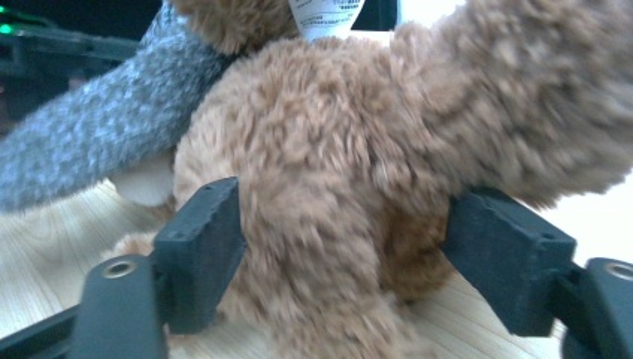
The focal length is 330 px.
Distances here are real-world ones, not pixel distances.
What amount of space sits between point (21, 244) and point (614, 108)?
370 millimetres

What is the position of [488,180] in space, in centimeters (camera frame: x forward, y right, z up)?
(8.7, 4.6, 0.0)

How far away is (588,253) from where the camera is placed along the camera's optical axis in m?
0.167

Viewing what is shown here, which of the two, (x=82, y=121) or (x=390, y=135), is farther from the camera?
(x=82, y=121)

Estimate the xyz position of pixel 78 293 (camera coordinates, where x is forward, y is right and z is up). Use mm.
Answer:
(212, -156, -76)

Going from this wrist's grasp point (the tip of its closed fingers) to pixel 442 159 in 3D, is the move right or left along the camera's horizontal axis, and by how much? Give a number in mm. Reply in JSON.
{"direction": "right", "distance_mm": 25}

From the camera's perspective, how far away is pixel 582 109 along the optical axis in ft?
0.245

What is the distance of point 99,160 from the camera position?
0.164 metres

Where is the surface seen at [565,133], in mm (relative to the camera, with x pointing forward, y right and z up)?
(77, 60, 11)

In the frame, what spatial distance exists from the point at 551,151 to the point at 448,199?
0.087ft

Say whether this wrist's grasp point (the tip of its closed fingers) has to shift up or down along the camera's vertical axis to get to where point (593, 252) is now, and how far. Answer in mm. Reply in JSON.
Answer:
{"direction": "down", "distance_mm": 31}

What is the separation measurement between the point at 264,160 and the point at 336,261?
0.035 meters

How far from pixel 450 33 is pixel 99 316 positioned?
96mm

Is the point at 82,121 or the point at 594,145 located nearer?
the point at 594,145

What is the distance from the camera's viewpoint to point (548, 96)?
0.077 m

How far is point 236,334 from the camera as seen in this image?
0.170 metres

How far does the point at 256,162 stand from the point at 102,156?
11.3 centimetres

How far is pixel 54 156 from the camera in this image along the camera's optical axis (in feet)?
0.530

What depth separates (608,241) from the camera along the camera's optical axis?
170 mm

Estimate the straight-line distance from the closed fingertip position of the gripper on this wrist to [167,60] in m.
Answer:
0.118

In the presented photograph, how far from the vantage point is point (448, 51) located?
8.2 cm

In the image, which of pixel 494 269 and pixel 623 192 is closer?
pixel 494 269

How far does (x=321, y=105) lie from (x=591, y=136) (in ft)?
0.214

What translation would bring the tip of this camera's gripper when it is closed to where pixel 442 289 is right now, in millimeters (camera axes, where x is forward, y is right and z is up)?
(55, 57, -50)

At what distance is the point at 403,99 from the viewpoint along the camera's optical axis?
8.4 cm
